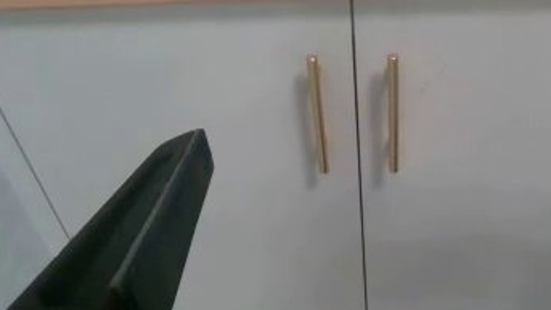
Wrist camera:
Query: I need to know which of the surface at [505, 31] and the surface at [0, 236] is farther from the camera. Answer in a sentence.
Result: Comparing how far the surface at [505, 31] and the surface at [0, 236] are from the camera, the farther is the surface at [0, 236].
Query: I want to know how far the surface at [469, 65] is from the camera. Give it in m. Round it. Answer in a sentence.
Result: Measured from the camera, the surface at [469, 65] is 0.54 metres away.
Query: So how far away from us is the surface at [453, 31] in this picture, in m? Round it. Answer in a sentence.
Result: The range from the camera to the surface at [453, 31] is 0.52 metres.
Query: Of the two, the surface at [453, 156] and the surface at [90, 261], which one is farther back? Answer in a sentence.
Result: Checking the surface at [453, 156] against the surface at [90, 261], the farther from the camera turns out to be the surface at [453, 156].
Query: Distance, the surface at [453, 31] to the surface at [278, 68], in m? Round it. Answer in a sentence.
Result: The actual distance between the surface at [453, 31] and the surface at [278, 68] is close to 0.19 metres.
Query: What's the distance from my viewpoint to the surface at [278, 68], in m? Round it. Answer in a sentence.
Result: The camera is separated from the surface at [278, 68] by 0.57 metres.
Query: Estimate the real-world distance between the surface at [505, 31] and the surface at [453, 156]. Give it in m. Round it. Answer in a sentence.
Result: The direct distance between the surface at [505, 31] and the surface at [453, 156] works out to 0.17 metres.
